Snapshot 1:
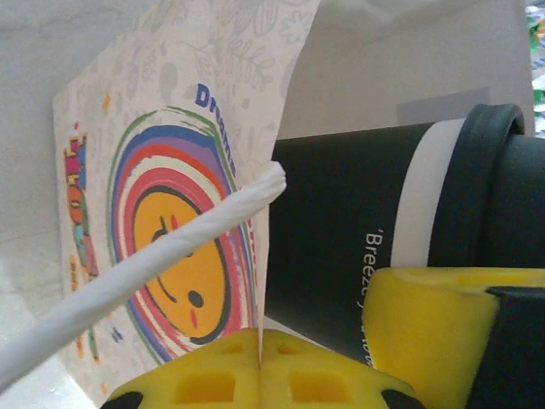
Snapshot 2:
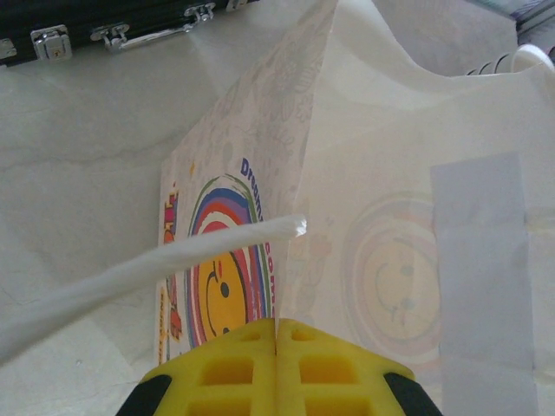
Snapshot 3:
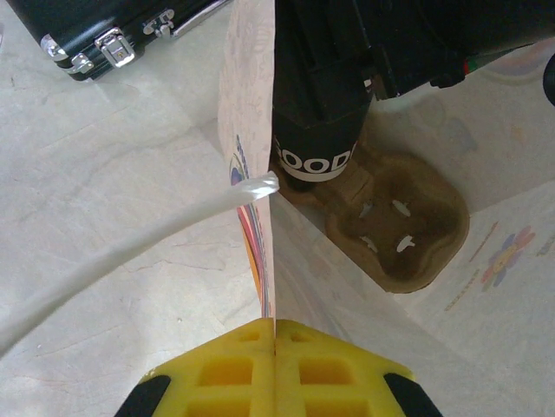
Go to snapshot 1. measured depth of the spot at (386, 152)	10 centimeters.
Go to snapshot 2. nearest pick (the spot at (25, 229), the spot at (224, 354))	The spot at (224, 354).
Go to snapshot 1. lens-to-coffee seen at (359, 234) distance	9 centimeters.
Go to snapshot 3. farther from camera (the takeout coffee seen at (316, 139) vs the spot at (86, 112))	The spot at (86, 112).
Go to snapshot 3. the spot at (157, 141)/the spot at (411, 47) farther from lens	The spot at (157, 141).
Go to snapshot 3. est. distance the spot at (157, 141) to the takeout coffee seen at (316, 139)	22 centimeters.
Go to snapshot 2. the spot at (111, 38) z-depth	30 centimeters.
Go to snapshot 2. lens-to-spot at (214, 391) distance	6 centimeters.
